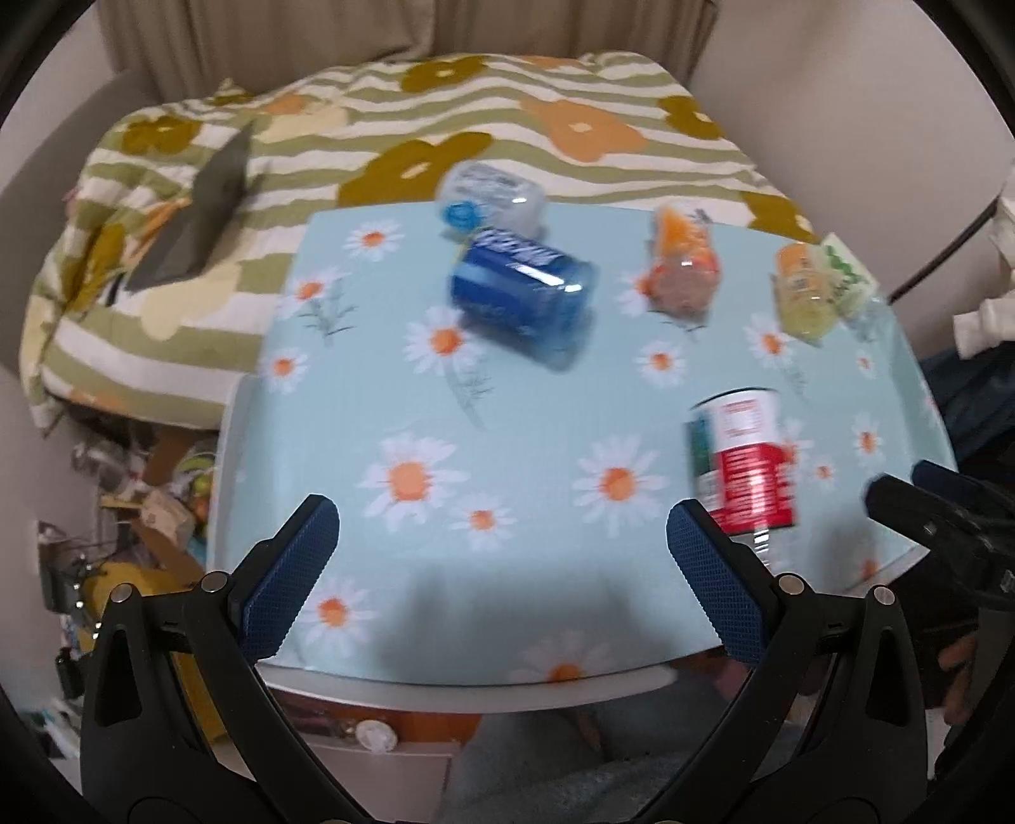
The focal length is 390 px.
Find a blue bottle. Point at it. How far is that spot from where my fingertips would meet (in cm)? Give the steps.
Where the fingertips would meet: at (503, 489), depth ~ 13.1 cm
Blue bottle: at (509, 281), depth ~ 23.6 cm
Ahead = object depth - fingertip depth = 23.6 - 13.1 = 10.5 cm
Right of the fingertips ~ 0.3 cm
Down from the fingertips ~ -10.0 cm
Total distance = sqrt(ahead**2 + right**2 + down**2) = sqrt(10.5**2 + 0.3**2 + (-10.0)**2) = 14.5 cm
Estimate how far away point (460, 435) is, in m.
0.251
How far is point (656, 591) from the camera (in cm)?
21.0
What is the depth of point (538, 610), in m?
0.205
